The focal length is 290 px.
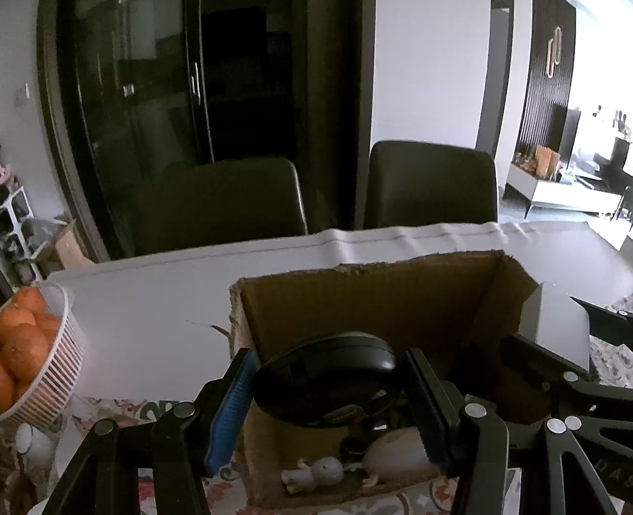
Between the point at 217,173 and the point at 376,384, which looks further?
the point at 217,173

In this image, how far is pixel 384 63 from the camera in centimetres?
103.7

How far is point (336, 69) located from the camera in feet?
4.05

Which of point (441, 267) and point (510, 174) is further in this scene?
point (510, 174)

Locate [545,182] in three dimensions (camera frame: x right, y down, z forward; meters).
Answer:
(1.955, -0.694, 1.903)

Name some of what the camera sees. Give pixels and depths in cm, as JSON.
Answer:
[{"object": "open cardboard box", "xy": [380, 288], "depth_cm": 22.1}, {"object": "white tabletop", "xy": [151, 307], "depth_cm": 38.9}, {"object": "black computer mouse", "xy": [325, 377], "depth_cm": 9.1}, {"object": "small white figurine", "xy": [316, 473], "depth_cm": 19.0}]

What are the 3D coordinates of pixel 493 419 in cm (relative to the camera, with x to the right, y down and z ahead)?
(4.7, 4.3, 5.9)

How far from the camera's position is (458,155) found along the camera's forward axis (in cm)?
68.2

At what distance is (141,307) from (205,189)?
0.26 m

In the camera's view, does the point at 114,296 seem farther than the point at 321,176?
No

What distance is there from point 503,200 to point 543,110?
1045mm

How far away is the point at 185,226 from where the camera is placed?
53.8cm

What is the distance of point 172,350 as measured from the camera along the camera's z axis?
33.0 cm

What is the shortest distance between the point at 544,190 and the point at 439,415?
2781 millimetres

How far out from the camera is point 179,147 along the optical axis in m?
1.24

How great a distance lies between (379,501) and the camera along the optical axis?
0.618ft

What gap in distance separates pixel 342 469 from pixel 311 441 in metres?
0.05

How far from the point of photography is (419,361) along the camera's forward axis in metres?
0.10
